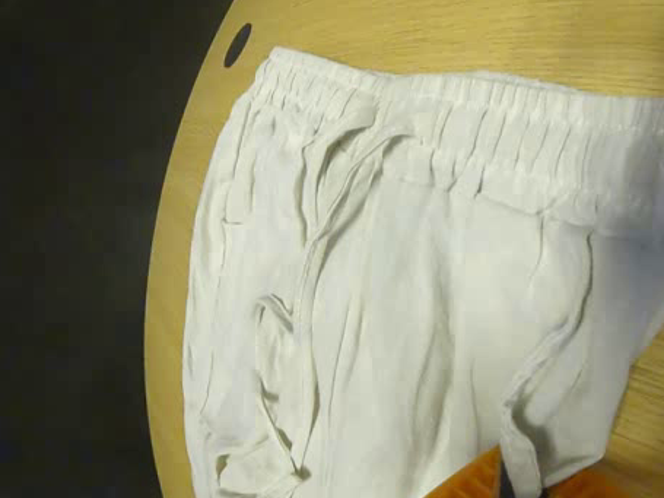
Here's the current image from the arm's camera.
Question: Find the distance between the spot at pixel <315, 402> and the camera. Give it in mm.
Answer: 222

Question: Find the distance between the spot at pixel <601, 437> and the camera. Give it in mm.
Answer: 107

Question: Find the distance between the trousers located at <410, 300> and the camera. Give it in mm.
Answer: 169

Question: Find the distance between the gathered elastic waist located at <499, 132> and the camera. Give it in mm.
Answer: 144

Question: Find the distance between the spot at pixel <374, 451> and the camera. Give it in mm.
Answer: 182

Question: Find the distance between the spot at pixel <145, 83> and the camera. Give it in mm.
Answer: 537

